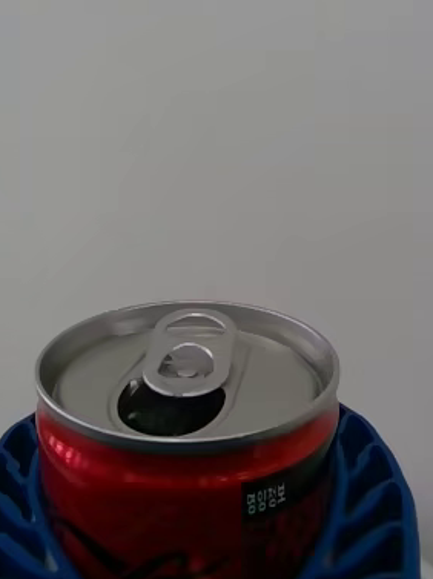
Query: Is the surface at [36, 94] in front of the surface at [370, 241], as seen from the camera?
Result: No.
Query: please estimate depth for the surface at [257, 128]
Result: 0.237 m.
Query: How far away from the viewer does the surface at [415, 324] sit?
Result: 0.234 m.
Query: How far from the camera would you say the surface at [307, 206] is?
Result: 0.238 m.
